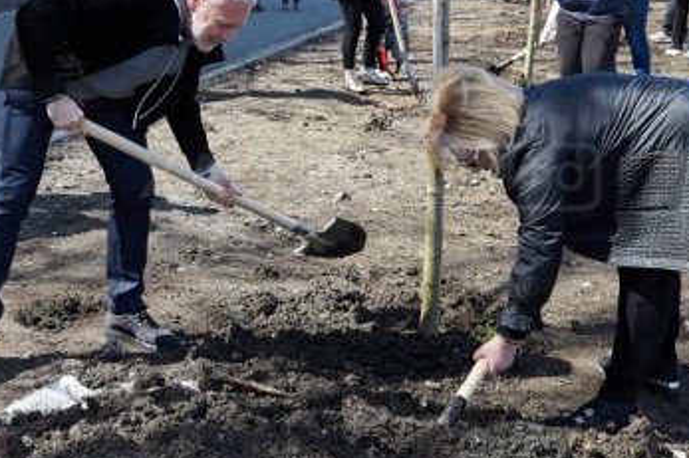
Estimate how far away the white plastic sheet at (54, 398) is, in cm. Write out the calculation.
Endpoints: (2, 410), (96, 392)
True size ~ 31.2 cm
Size in pixels = sqrt((96 - 2)**2 + (410 - 392)**2) = 96 px
Focal length ~ 1260 px
Depth = focal length * true size / size in pixels = 1260 * 31.2 / 96 = 409.5 cm
